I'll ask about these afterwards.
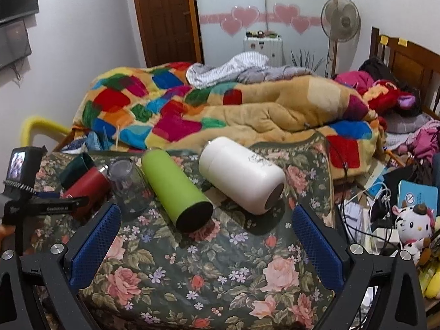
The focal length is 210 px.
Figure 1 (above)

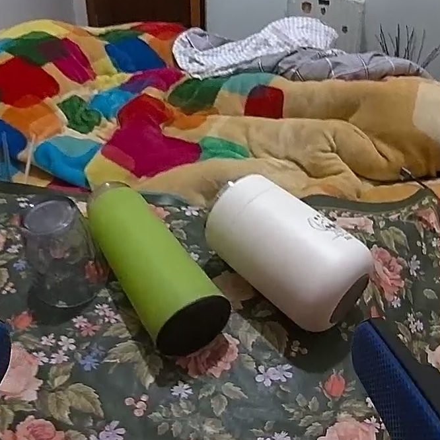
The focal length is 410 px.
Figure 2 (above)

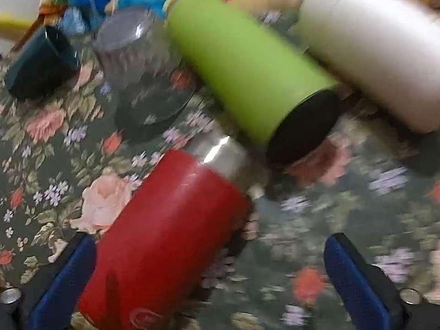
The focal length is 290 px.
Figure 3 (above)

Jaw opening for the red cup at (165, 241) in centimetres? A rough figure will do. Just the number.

6

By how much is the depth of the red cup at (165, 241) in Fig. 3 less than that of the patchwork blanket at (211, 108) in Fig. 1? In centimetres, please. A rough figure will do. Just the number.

64

